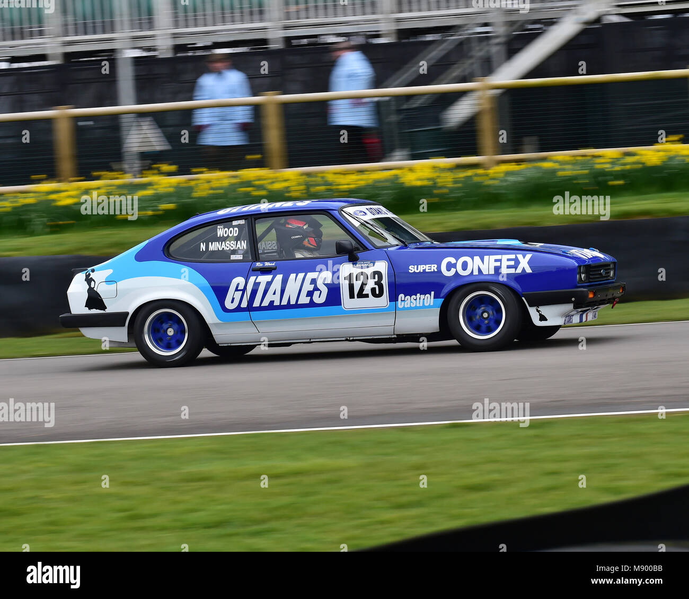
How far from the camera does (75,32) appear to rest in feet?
65.2

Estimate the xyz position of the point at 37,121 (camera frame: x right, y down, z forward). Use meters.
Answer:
(-4.35, -2.52, 15.52)

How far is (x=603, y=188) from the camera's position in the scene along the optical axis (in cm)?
1423

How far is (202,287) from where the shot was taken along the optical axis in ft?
33.2

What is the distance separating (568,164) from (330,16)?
6534mm

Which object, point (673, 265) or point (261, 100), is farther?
point (261, 100)

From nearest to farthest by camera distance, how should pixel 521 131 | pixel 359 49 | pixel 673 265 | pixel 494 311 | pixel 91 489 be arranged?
1. pixel 91 489
2. pixel 494 311
3. pixel 673 265
4. pixel 521 131
5. pixel 359 49

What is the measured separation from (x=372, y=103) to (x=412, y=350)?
5335 millimetres

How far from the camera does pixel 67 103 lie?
19.6 metres

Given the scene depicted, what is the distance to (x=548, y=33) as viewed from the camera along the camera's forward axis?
1877 cm

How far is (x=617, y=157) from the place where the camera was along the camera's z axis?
47.6 feet

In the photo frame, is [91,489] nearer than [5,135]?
Yes

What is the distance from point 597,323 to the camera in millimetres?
11664

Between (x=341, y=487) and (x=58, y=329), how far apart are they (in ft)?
27.2

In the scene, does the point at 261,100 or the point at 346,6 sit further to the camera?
the point at 346,6

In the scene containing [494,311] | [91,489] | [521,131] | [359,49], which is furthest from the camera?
[359,49]

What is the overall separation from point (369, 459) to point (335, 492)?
2.12ft

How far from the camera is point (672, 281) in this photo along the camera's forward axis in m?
12.2

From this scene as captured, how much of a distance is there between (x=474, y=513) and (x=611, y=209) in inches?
355

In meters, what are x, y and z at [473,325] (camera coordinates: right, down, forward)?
(1.14, 0.23, 9.65)

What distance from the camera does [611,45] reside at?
18.7 metres

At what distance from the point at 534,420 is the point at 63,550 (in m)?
3.16

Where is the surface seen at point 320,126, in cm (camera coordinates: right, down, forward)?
(-32, -238, 1508)
